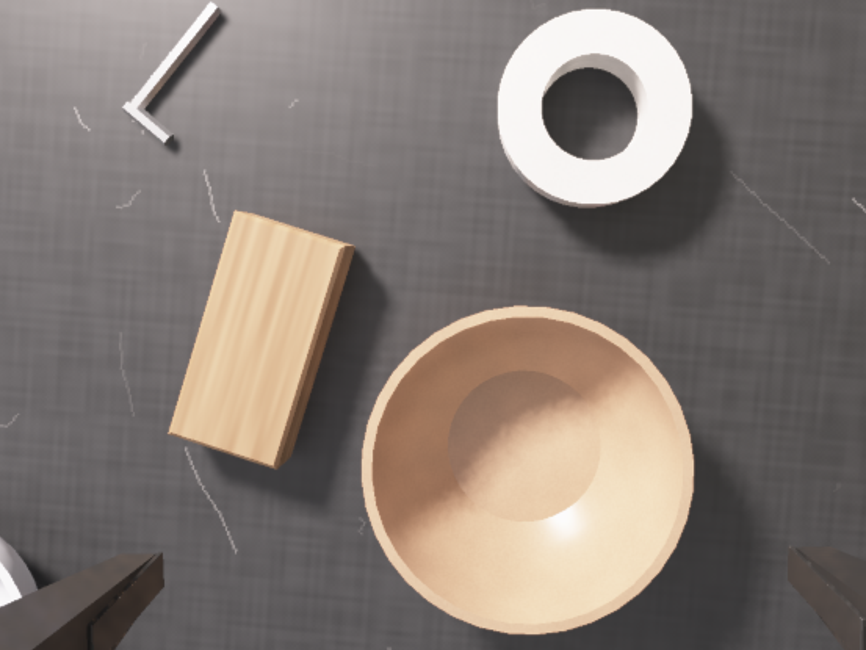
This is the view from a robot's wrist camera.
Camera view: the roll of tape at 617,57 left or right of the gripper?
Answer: right
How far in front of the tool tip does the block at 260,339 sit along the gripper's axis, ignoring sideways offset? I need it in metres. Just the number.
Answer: 0.120
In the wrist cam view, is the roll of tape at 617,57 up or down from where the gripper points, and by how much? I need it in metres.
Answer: 0.108 up
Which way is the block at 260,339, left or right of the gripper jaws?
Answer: left
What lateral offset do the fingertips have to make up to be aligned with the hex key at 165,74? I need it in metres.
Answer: 0.100 left
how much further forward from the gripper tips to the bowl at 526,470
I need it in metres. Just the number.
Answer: 0.130
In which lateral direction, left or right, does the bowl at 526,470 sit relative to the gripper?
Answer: right
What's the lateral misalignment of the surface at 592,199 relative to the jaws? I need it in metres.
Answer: 0.036 right
